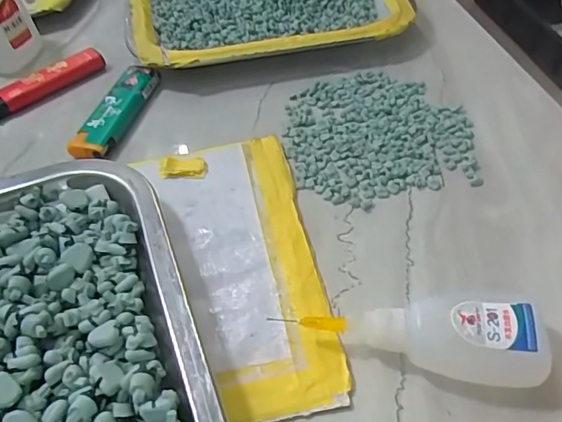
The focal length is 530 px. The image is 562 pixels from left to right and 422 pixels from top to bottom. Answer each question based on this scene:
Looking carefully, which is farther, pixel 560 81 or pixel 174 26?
pixel 560 81

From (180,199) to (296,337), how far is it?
9.6 cm

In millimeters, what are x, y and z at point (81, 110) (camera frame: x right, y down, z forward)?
(-129, -65, 345)

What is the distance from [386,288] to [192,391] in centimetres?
9.8

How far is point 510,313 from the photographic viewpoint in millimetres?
200

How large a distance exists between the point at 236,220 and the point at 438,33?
213mm

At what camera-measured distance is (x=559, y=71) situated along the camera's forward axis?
1.667 metres

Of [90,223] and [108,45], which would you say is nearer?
[90,223]

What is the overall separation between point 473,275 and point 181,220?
139 mm

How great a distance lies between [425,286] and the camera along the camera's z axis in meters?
0.235

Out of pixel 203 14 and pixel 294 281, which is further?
pixel 203 14

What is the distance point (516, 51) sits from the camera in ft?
6.040

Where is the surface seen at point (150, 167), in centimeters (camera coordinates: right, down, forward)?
(-7.0, -2.4, 28.7)

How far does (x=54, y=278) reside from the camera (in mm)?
216

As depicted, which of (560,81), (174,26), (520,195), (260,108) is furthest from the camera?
(560,81)

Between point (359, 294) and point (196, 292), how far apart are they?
0.072 m

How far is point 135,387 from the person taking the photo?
180 millimetres

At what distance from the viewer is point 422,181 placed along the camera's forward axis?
0.901ft

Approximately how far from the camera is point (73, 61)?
35.0 centimetres

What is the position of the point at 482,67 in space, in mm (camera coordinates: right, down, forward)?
(129, -91, 337)

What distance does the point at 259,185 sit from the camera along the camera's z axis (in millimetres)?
273

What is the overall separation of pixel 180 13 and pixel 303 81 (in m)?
0.111

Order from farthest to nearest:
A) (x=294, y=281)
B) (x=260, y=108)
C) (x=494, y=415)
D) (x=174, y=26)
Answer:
(x=174, y=26)
(x=260, y=108)
(x=294, y=281)
(x=494, y=415)
